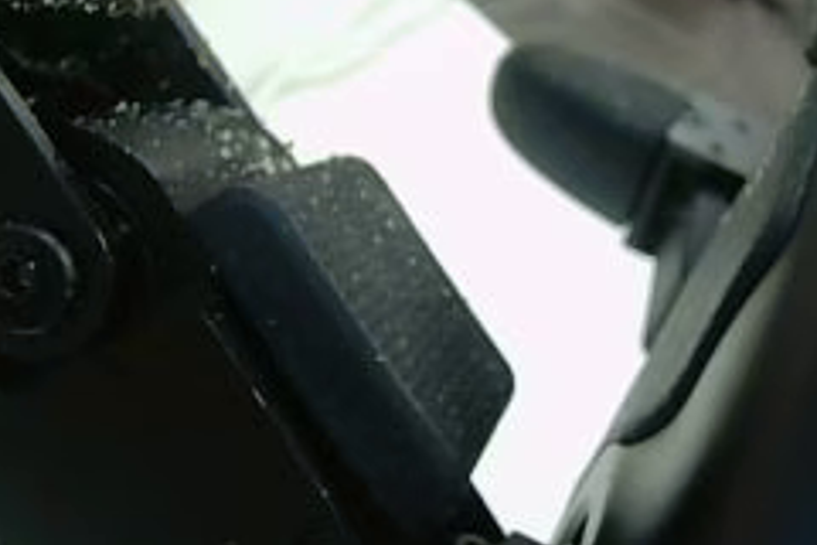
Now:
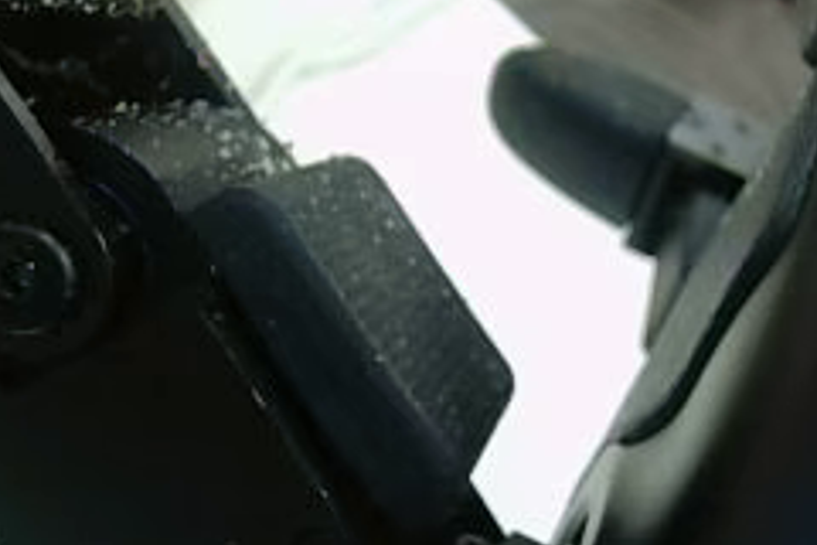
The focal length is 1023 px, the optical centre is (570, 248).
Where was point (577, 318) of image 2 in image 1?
[579, 319]
